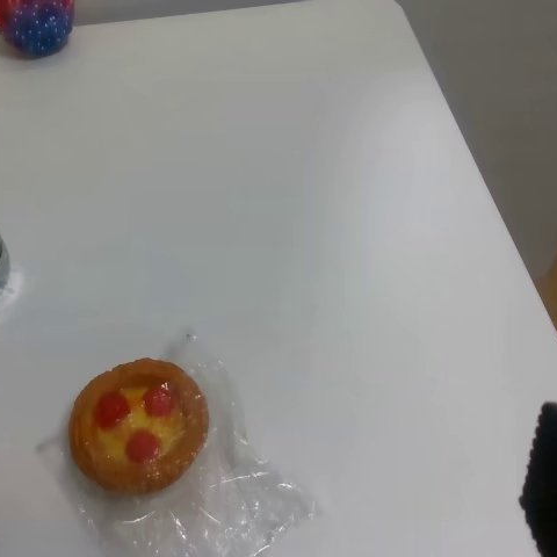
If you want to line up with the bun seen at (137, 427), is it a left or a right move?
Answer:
left
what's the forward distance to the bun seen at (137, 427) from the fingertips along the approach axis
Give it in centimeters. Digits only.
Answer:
21.5
